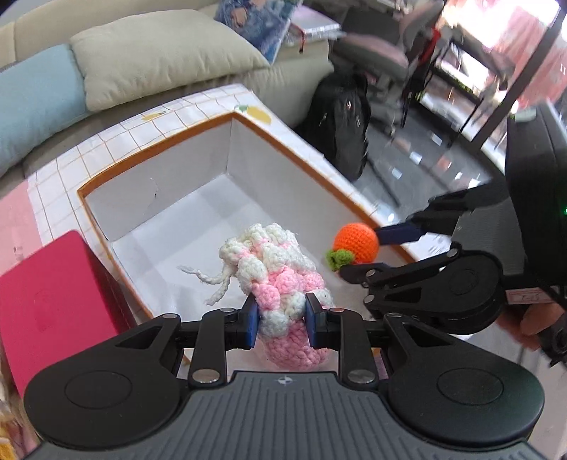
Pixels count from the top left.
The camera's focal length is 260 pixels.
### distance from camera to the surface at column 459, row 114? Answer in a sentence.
The distance between the camera and the surface at column 459, row 114 comes out to 160.6 cm.

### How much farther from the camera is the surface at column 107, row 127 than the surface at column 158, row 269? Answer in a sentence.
Behind the surface at column 158, row 269, at a greater camera distance, sits the surface at column 107, row 127, by 12.7 cm.

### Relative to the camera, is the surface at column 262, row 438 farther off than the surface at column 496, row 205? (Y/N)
N.

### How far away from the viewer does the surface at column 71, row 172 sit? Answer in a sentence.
The depth of the surface at column 71, row 172 is 32.3 cm.

